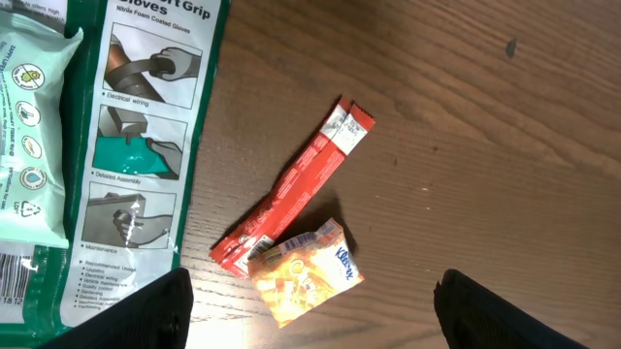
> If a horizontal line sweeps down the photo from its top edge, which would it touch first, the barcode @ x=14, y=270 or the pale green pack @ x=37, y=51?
the pale green pack
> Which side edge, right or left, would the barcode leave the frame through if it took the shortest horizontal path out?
left
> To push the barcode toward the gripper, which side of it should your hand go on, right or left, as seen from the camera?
left
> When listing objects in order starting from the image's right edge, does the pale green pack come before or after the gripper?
after
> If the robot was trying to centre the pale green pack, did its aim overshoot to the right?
yes
